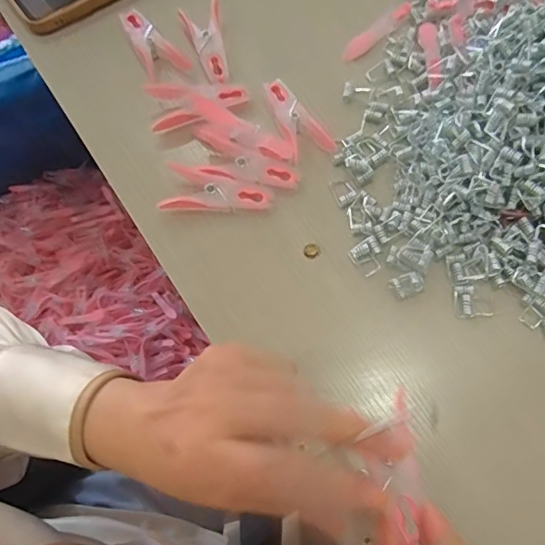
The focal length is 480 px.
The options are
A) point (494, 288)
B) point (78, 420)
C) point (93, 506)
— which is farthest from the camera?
point (93, 506)

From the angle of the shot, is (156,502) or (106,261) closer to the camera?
(156,502)

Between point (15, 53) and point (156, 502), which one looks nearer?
point (156, 502)

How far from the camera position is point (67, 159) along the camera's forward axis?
105.0 centimetres

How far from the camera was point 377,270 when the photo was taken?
1.116 feet

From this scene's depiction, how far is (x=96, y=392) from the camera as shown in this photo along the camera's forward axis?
0.271 m

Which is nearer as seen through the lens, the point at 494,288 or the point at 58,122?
the point at 494,288

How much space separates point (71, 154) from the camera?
104.4 centimetres

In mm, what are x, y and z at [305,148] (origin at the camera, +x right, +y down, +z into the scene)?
(29, -89, 388)

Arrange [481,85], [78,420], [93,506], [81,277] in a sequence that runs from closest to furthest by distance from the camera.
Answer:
[78,420] < [481,85] < [93,506] < [81,277]

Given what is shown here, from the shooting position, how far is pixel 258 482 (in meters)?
0.188

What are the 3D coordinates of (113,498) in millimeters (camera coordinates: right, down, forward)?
(-149, 216, 449)

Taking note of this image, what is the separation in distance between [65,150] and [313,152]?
77.2cm

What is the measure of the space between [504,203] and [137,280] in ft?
2.267

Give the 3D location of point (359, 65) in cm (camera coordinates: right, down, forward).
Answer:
(7.5, -16.3, 42.4)

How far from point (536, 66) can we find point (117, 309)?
70.8 cm

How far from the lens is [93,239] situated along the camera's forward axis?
95.2cm

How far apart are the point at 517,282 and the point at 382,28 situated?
9.65 inches

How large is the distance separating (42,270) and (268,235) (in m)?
0.688

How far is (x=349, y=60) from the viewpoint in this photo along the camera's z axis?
0.429 metres

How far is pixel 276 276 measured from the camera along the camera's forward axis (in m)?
0.353

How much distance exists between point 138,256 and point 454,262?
2.263ft

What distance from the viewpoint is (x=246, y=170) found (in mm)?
375
